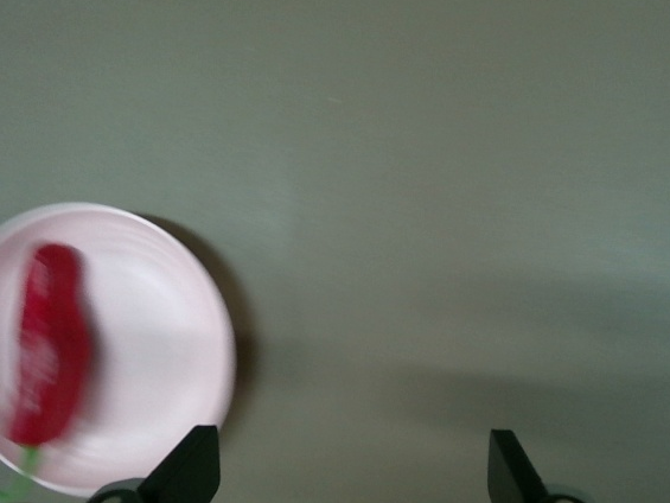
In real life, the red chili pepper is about 0.131 meters long.
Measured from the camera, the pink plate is 0.322 meters away.
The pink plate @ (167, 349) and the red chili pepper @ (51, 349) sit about 0.069 meters from each other.
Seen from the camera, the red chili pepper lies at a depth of 0.294 meters.
